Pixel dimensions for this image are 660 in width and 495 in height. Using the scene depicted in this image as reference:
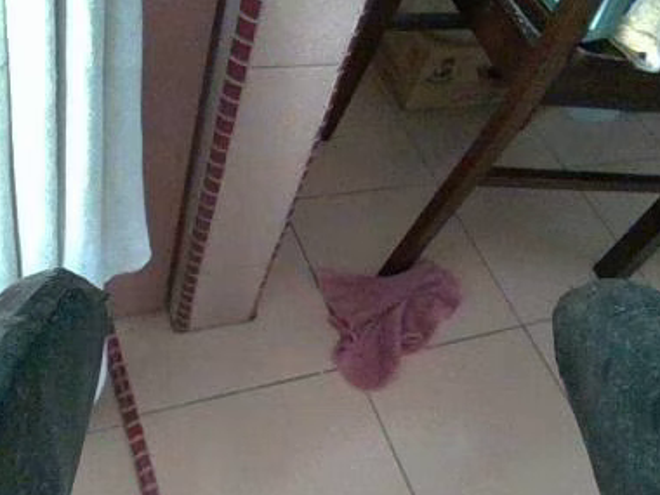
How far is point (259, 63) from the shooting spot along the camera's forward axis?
55.9 centimetres

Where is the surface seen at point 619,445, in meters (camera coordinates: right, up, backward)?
(0.034, -0.023, -0.083)

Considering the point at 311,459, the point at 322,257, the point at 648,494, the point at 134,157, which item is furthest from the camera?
the point at 322,257

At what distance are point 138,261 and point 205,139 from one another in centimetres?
12.5

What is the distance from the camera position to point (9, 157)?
1.434 feet

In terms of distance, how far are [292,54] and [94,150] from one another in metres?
0.200

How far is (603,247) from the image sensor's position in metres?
1.148

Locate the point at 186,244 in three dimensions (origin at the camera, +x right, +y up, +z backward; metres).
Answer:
(-0.156, 0.003, -0.757)

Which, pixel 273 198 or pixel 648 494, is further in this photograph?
pixel 273 198

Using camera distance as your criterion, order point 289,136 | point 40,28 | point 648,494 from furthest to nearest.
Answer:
point 289,136, point 40,28, point 648,494

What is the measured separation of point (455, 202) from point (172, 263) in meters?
0.342

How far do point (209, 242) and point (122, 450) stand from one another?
0.854 feet

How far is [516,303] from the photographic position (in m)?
1.031

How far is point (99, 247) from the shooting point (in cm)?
50.2

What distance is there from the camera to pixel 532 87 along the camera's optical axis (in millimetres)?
699

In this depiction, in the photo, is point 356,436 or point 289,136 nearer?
point 289,136

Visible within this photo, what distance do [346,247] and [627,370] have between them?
934 millimetres

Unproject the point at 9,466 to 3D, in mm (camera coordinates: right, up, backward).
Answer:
(-31, -21, -65)

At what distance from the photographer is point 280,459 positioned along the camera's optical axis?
813 millimetres

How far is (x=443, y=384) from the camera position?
0.921 metres

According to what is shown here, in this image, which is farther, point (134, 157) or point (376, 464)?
point (376, 464)

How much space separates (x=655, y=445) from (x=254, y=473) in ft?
2.528

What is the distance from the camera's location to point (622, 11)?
26.00 inches
